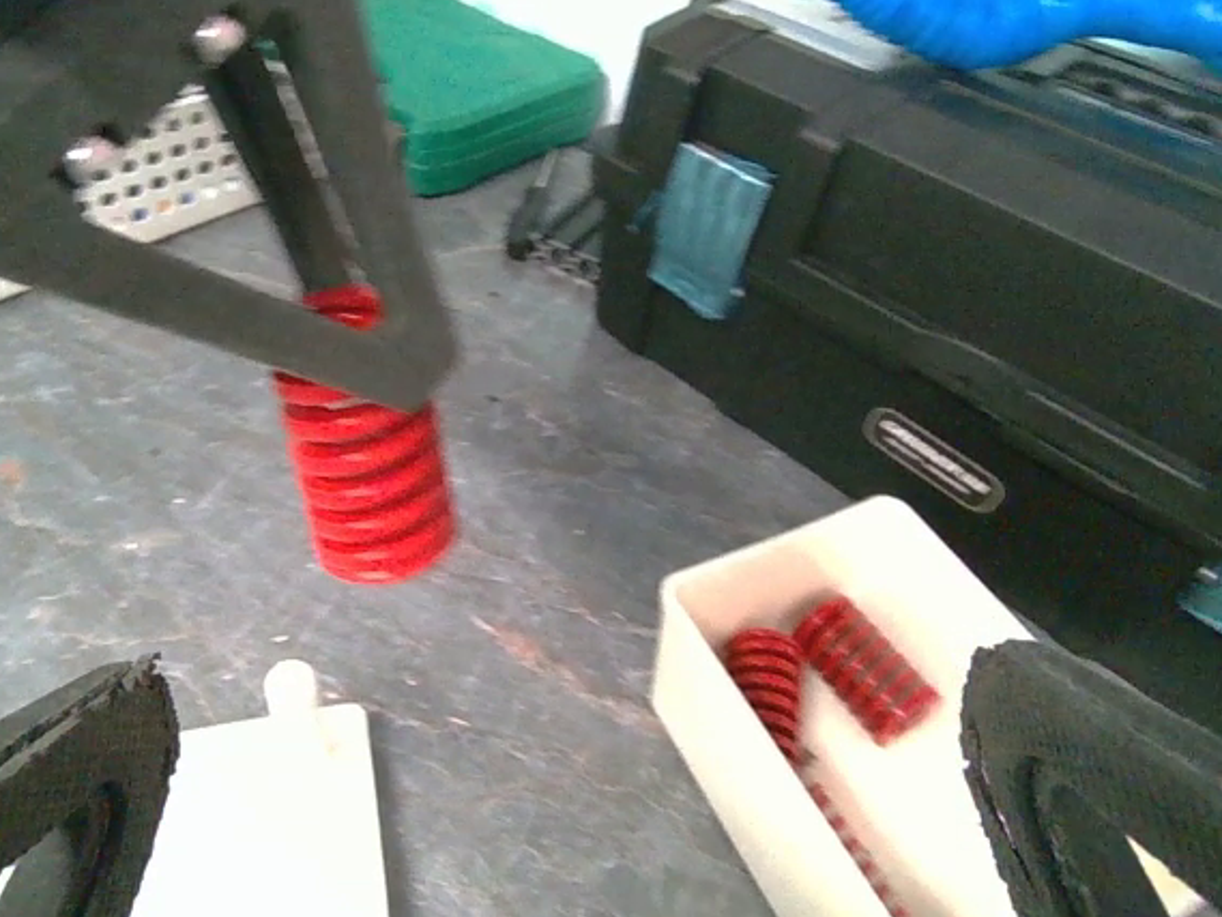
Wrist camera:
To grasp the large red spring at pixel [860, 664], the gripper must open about 27 mm.
